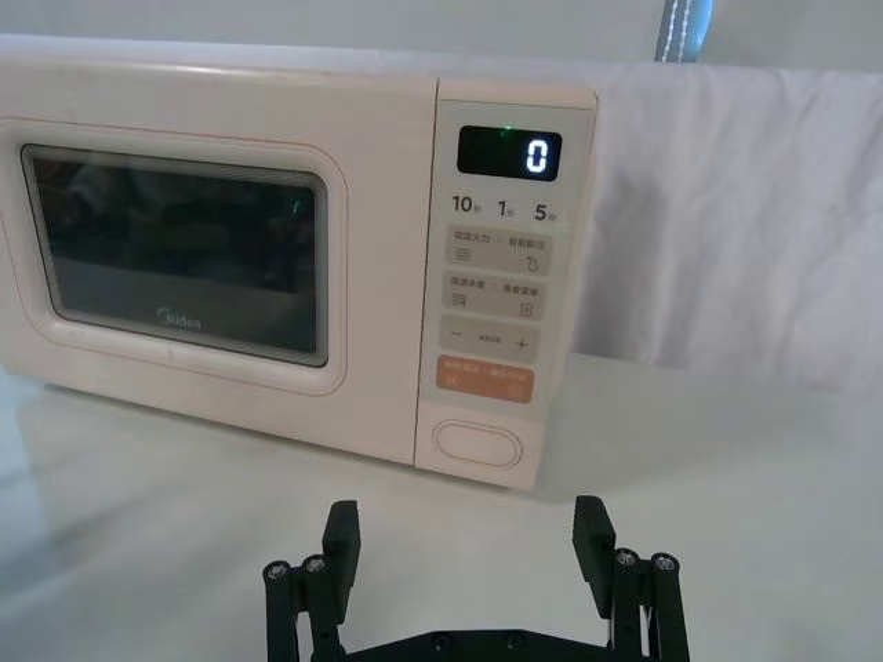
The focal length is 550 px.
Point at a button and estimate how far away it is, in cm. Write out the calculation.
Pixel: (471, 442)
Edges: (432, 435), (521, 451)
Apparent size = sqrt((521 - 432)^2 + (451 - 435)^2) = 90 px
Real size ≈ 5.8 cm
Depth = focal length * real size / apparent size = 550 * 5.8 / 90 = 35.4 cm
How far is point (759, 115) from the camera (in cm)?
55.5
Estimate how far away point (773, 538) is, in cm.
34.8
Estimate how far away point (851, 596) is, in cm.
31.0
